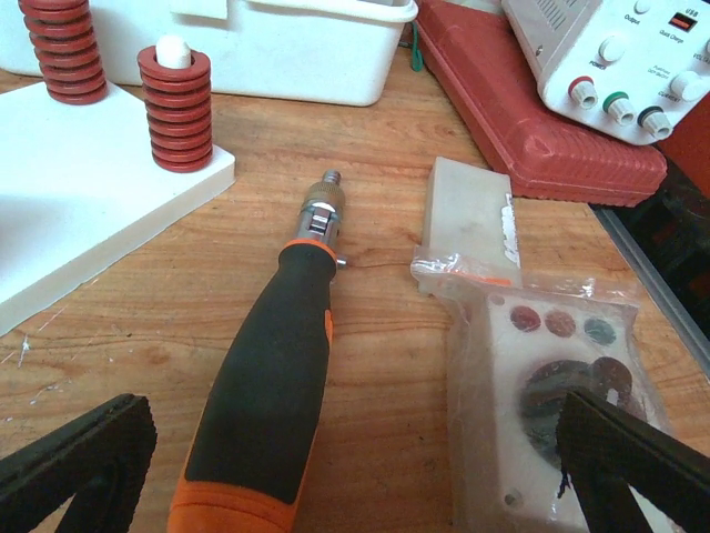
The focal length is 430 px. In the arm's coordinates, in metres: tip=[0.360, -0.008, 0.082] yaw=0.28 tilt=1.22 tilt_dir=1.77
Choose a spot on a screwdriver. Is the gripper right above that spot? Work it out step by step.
Screwdriver: at (240, 482)
Spot straight below the gripper: (313, 497)
Offset right in the image ≈ -0.024 m
Offset up in the image ≈ -0.007 m (measured in the arm's xy plane; from this camera angle, the point appears above the landing spot)
Image right, in the arm's axes = (cos(yaw), sin(yaw)) = (cos(0.28), sin(0.28)) = (0.961, 0.276)
Image up, in the arm's axes = (-sin(yaw), cos(yaw)) = (-0.276, 0.961)
Move = offset right * image right + offset up * image up = -0.024 * (0.961, 0.276) + (-0.007) * (-0.276, 0.961) = (-0.021, -0.013) m
New position = tip + move = (0.360, -0.008) + (-0.021, -0.013) = (0.339, -0.021) m
Length of the move = sqrt((-0.021)^2 + (-0.013)^2) = 0.025 m
Lined up (within 0.02 m)? 0.025 >= 0.02, so no
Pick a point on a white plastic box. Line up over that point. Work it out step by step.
White plastic box: at (312, 50)
Spot straight below the gripper: (313, 497)
Offset right in the image ≈ -0.025 m
Offset up in the image ≈ 0.246 m
Image right, in the arm's axes = (cos(yaw), sin(yaw)) = (cos(0.28), sin(0.28)) = (0.961, 0.276)
Image up, in the arm's axes = (-sin(yaw), cos(yaw)) = (-0.276, 0.961)
Move = offset right * image right + offset up * image up = -0.025 * (0.961, 0.276) + 0.246 * (-0.276, 0.961) = (-0.092, 0.230) m
New position = tip + move = (0.360, -0.008) + (-0.092, 0.230) = (0.268, 0.222) m
Length of the move = sqrt((-0.092)^2 + 0.230^2) = 0.248 m
Lined up already (within 0.02 m)? 0.248 >= 0.02, so no
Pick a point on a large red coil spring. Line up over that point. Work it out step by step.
Large red coil spring: at (60, 24)
Spot straight below the gripper: (313, 497)
Offset right in the image ≈ -0.144 m
Offset up in the image ≈ 0.181 m
Image right, in the arm's axes = (cos(yaw), sin(yaw)) = (cos(0.28), sin(0.28)) = (0.961, 0.276)
Image up, in the arm's axes = (-sin(yaw), cos(yaw)) = (-0.276, 0.961)
Move = offset right * image right + offset up * image up = -0.144 * (0.961, 0.276) + 0.181 * (-0.276, 0.961) = (-0.188, 0.134) m
New position = tip + move = (0.360, -0.008) + (-0.188, 0.134) = (0.172, 0.126) m
Length of the move = sqrt((-0.188)^2 + 0.134^2) = 0.231 m
Lined up already (within 0.02 m)? 0.231 >= 0.02, so no
